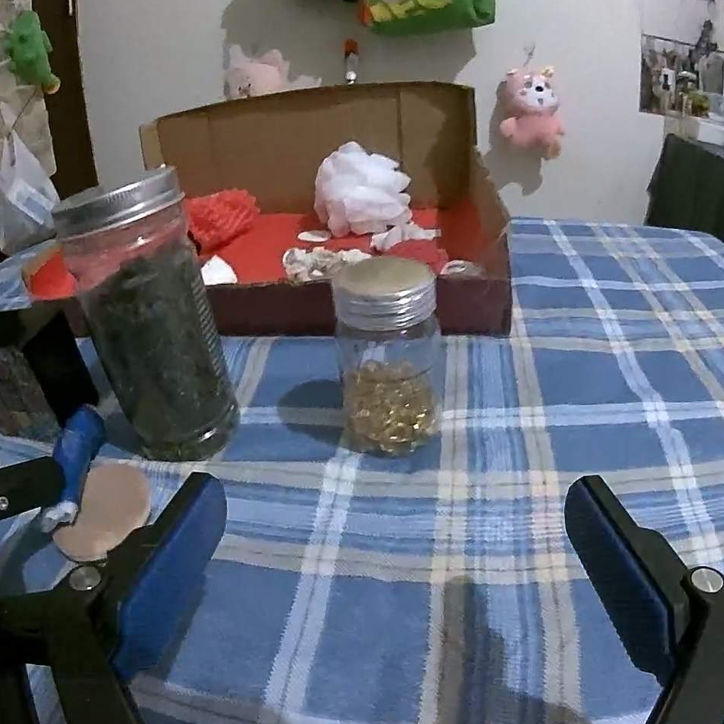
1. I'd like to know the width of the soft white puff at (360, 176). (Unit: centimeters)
9.0 centimeters
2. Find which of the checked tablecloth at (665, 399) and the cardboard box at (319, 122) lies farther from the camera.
the cardboard box
